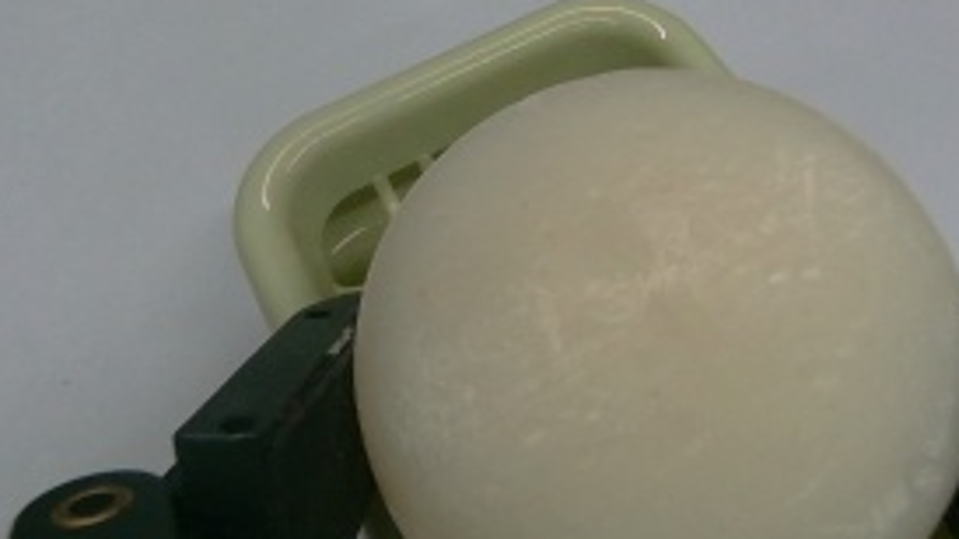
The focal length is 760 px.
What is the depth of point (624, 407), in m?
0.069
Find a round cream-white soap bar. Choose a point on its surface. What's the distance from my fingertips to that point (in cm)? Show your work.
Where the fingertips would meet: pixel (635, 348), depth ≈ 11.4 cm
Round cream-white soap bar: pixel (666, 355), depth ≈ 7.0 cm
Ahead = object depth - fingertip depth = 7.0 - 11.4 = -4.4 cm
Right of the fingertips ≈ -0.1 cm
Down from the fingertips ≈ -0.2 cm
Distance = √(ahead² + right² + down²) = √((-4.4)² + (-0.1)² + (-0.2)²) = 4.4 cm
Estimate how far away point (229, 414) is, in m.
0.068
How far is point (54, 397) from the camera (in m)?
0.138
